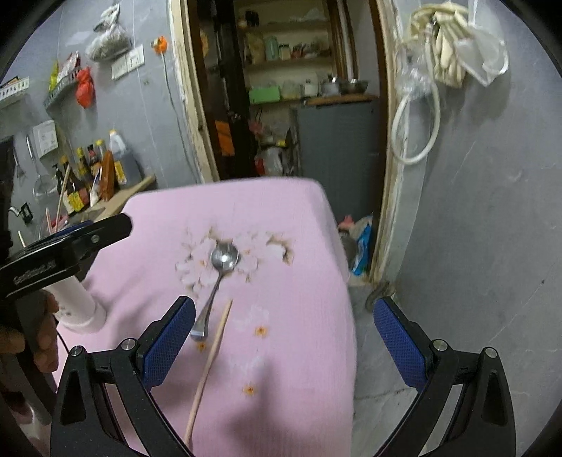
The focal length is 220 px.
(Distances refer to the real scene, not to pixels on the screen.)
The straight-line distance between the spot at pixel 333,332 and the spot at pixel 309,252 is 12 cm.
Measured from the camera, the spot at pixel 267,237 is 34 cm away.
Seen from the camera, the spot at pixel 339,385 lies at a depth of 16 cm.
